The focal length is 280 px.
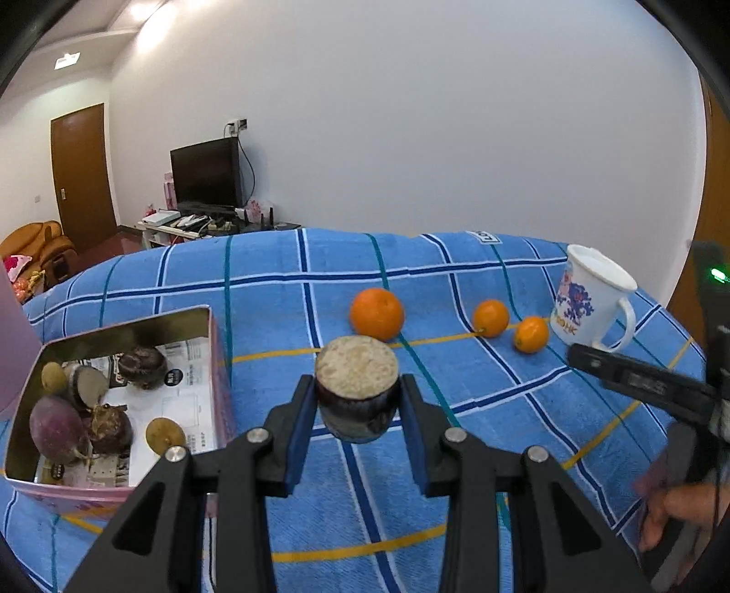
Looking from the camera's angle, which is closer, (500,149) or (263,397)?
(263,397)

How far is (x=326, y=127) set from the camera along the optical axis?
1.144 meters

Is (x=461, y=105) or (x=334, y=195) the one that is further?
(x=334, y=195)

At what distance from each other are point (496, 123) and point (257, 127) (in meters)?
1.269

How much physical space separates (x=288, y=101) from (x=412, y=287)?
57.16 inches

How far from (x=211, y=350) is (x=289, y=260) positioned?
0.133m

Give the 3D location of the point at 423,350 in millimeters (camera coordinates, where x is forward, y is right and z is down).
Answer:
(243, 59, 34)

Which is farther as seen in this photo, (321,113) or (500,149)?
(321,113)

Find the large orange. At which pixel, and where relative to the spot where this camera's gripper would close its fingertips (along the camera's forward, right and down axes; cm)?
[377, 314], offset (10.4, 1.7, -3.3)

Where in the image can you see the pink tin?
(219, 365)

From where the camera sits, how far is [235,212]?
4.706 ft

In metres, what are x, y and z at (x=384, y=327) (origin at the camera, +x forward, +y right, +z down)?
(0.236, 0.023, 0.013)

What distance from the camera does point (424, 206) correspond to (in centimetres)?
116.6

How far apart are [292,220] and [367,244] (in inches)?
53.70

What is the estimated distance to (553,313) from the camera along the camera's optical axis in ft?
0.926

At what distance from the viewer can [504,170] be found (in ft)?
3.013

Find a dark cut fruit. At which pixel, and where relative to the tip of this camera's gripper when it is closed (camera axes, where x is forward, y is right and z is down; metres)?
[357,388], offset (-0.027, 0.000, -0.006)

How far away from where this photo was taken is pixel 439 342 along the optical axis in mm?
252

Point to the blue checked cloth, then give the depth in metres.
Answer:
(503,426), 0.174 metres

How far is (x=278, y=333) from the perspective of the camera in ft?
0.808

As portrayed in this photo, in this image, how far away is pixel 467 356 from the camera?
0.238 meters
